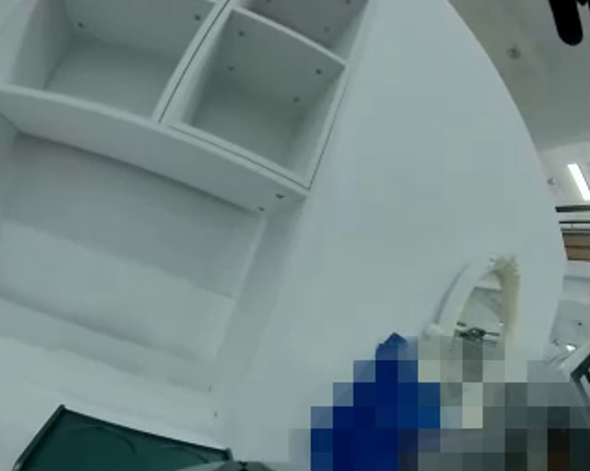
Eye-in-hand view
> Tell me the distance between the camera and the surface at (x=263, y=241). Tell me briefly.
696 mm.
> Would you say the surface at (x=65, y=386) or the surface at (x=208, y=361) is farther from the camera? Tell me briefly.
That would be the surface at (x=208, y=361).
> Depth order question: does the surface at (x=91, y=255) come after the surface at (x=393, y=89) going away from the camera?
no
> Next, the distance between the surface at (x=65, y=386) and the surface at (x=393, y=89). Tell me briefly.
The distance is about 1265 mm.
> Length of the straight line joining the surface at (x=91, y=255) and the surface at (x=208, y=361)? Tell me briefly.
415 mm or so.
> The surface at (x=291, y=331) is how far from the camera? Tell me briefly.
Somewhere near 763 mm.
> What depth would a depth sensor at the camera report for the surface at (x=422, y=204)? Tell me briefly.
Estimated at 975 mm.
